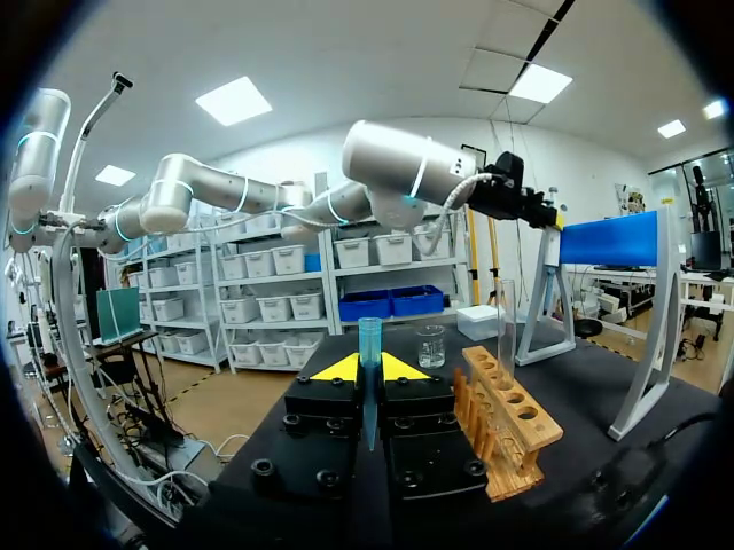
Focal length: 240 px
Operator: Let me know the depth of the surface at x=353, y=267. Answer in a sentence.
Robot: The camera is 6.5 ft from the surface at x=353, y=267.
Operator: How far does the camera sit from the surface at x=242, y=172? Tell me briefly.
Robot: About 8.2 ft.
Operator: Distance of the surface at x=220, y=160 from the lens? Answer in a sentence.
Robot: That's 8.3 ft.
